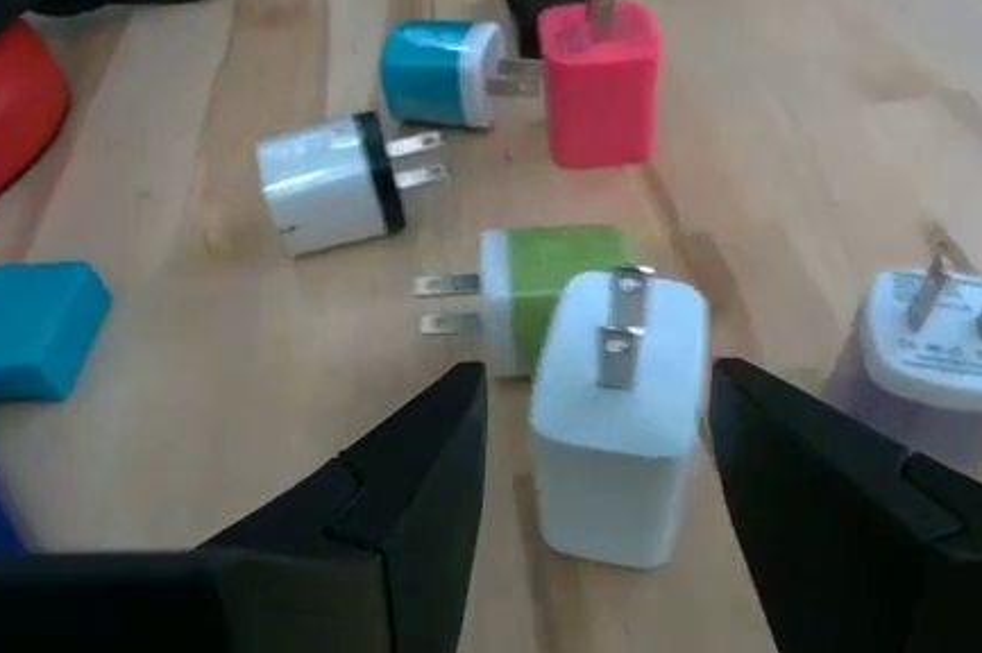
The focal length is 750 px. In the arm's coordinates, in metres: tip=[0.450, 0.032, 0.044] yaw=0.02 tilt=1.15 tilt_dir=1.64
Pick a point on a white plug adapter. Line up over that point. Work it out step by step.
White plug adapter: at (615, 413)
Going straight down, the gripper lands at: (622, 454)
Error right in the picture ≈ -0.001 m
Error up in the picture ≈ 0.005 m
Picture right, in the arm's axes = (cos(yaw), sin(yaw)) = (cos(0.02), sin(0.02)) = (1.000, 0.020)
Picture up, in the arm's axes = (-sin(yaw), cos(yaw)) = (-0.020, 1.000)
Move = error right × picture right + error up × picture up = -0.001 × (1.000, 0.020) + 0.005 × (-0.020, 1.000) = (-0.001, 0.005) m
Goal = tip + move = (0.450, 0.032) + (-0.001, 0.005) = (0.449, 0.037) m
Distance to move = √((-0.001)² + 0.005²) = 0.005 m
Already lined up (within 0.02 m)? 0.005 < 0.02, so yes
